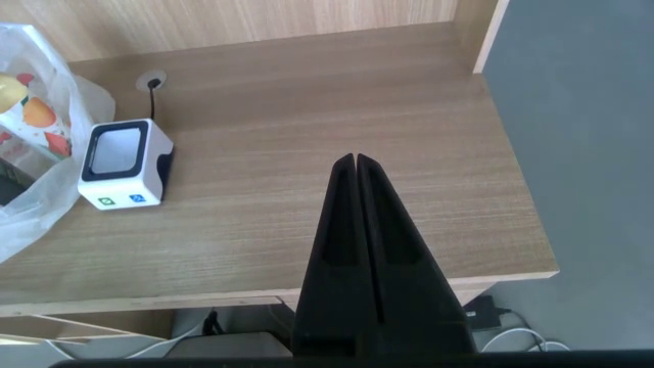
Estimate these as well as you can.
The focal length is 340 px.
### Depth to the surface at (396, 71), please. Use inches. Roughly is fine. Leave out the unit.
22

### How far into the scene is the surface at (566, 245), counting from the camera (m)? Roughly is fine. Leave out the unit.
1.08

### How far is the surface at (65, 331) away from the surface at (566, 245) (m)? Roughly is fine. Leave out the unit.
1.63

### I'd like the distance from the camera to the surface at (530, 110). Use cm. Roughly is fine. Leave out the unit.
137

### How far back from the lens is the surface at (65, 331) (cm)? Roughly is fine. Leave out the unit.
104

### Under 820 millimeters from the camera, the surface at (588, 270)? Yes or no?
no

